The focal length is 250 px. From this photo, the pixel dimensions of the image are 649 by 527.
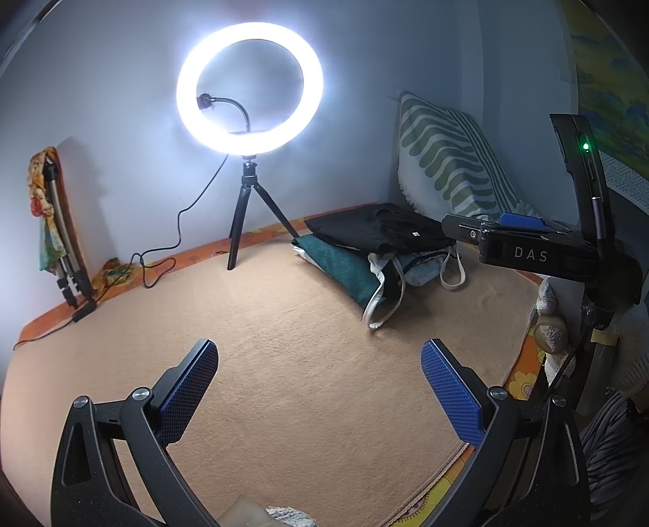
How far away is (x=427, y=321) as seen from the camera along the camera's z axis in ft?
1.067

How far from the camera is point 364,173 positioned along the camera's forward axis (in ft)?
2.361

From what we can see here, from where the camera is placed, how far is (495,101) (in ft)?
2.558

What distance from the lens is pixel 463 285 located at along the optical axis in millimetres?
394

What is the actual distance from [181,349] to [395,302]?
304 mm

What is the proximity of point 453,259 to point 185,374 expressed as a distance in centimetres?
50.4

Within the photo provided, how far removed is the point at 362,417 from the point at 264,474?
11.1 centimetres

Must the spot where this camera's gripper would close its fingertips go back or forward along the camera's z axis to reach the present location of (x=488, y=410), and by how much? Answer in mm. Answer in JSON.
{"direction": "back", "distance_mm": 74}

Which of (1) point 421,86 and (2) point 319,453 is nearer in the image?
(2) point 319,453

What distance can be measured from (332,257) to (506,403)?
1.146 ft

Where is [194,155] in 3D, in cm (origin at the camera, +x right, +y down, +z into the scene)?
(-25.5, -22.9, 42.2)

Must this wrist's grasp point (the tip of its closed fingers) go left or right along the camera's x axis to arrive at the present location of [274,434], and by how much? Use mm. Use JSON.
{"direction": "left", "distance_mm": 43}

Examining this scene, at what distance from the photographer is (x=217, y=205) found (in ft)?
1.646

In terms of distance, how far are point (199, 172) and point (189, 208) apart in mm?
79

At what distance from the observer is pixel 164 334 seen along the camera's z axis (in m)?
0.298

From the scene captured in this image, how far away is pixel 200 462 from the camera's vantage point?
0.159 metres

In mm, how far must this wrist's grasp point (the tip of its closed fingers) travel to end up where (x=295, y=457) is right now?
144

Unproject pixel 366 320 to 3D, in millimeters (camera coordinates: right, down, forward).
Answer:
(61, 67, 322)

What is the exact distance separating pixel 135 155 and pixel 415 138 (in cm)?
74.1

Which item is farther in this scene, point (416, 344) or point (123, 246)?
point (123, 246)

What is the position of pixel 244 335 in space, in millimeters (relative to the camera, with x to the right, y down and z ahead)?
(-98, 86, 305)

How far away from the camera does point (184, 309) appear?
0.344 m

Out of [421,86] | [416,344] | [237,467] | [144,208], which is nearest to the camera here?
[237,467]

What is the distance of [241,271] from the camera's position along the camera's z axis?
1.408 feet

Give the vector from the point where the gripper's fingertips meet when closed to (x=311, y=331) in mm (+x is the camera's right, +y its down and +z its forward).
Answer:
(-11, 46, 182)

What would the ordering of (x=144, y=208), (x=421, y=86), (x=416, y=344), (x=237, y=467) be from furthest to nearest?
(x=421, y=86) > (x=144, y=208) > (x=416, y=344) > (x=237, y=467)

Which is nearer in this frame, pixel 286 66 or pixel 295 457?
pixel 295 457
